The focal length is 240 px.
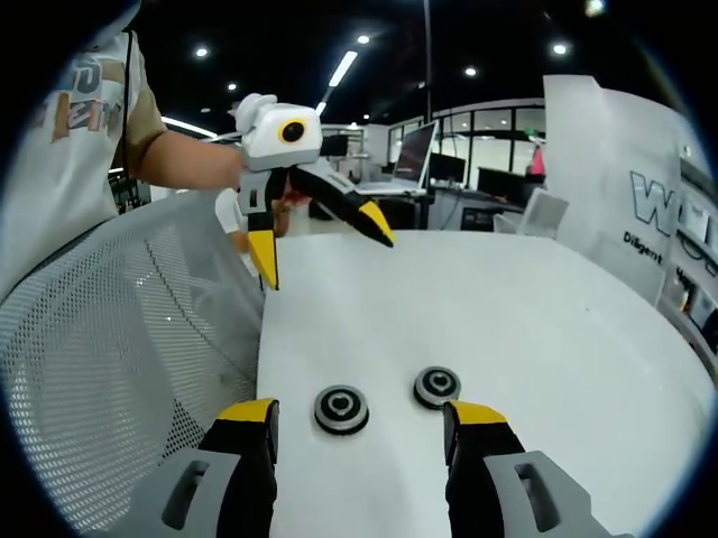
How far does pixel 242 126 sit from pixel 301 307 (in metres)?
0.23

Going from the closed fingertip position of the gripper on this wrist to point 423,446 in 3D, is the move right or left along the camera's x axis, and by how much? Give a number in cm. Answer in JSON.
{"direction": "right", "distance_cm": 4.5}

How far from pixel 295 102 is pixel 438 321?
445.7cm

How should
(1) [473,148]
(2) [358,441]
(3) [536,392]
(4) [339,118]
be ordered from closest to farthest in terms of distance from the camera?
(2) [358,441], (3) [536,392], (1) [473,148], (4) [339,118]

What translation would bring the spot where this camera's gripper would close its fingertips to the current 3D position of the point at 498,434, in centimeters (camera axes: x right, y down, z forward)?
(4.7, -0.6, -6.1)

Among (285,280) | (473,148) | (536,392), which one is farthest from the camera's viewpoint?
(473,148)

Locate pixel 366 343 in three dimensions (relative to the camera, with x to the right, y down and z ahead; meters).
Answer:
(0.005, 0.065, 0.259)

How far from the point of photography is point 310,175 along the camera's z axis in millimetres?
220

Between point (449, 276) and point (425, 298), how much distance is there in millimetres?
105

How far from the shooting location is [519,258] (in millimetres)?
550

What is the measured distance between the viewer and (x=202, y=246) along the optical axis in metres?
0.25

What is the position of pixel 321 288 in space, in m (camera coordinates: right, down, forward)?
(-0.062, 0.006, 0.360)

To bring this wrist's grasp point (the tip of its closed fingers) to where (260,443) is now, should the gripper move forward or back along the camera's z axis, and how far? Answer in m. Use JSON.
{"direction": "back", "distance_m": 0.061}

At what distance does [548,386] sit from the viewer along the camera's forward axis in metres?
0.19

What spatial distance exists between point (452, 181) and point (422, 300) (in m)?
2.49

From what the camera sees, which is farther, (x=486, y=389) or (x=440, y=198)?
(x=440, y=198)

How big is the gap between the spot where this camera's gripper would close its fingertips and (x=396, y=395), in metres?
0.09

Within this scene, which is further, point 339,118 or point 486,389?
point 339,118

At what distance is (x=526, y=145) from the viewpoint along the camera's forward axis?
2147 mm

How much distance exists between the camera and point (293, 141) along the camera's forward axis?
190 millimetres

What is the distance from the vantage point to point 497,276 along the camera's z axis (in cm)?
43.4

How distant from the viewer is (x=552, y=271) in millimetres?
493

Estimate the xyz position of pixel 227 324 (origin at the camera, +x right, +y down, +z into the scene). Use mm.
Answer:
(-166, 49, 257)

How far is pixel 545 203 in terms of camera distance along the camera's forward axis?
1.19 metres

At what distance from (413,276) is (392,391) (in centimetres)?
24.5

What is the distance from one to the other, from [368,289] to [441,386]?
0.20 meters

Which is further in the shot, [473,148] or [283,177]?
[473,148]
